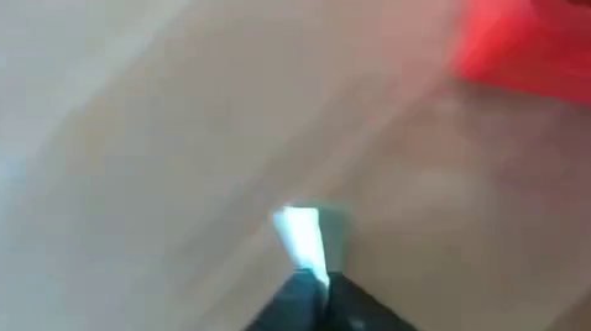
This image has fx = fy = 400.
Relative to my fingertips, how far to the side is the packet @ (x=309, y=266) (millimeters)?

left by 4 mm

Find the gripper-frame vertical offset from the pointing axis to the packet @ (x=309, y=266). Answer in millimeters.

up by 7 mm

